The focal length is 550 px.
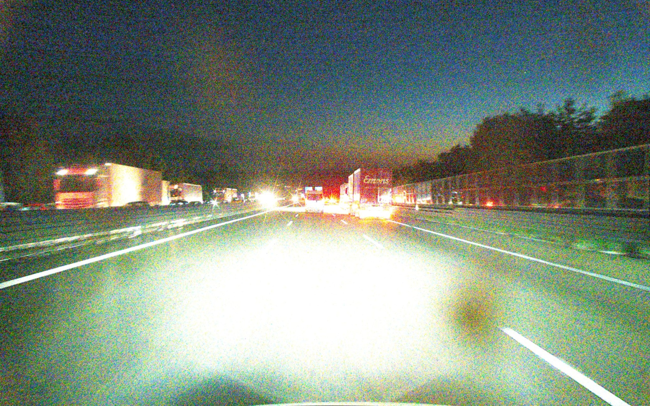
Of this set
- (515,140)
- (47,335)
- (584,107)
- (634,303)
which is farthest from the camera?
(584,107)

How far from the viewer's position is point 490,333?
6518mm

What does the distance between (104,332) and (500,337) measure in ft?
15.0

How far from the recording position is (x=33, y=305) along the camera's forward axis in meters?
7.73

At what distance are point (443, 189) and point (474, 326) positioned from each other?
42.8m

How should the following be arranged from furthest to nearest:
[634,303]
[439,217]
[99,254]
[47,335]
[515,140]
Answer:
[439,217], [515,140], [99,254], [634,303], [47,335]

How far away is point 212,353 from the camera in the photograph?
5.51 m

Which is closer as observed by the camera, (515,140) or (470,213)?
(470,213)

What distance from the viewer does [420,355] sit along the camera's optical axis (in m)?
5.53

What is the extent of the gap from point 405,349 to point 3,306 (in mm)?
5717

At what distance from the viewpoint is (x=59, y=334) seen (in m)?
6.16

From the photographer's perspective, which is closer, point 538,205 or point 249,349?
point 249,349

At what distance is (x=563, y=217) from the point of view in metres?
21.8

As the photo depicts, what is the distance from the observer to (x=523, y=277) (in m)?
11.5

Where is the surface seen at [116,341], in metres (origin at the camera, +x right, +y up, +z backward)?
(-2.30, -1.46, -5.91)

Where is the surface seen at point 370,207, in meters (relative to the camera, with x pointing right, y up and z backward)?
(3.14, -0.56, -42.51)

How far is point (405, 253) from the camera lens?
1651 cm

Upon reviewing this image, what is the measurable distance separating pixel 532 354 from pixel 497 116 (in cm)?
5412

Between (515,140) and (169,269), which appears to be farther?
(515,140)

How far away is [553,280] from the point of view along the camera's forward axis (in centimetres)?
1105

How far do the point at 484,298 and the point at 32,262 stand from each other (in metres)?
10.1

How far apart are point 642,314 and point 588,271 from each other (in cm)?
541

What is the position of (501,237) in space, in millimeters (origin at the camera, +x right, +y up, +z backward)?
(7797, -1623, -24936)
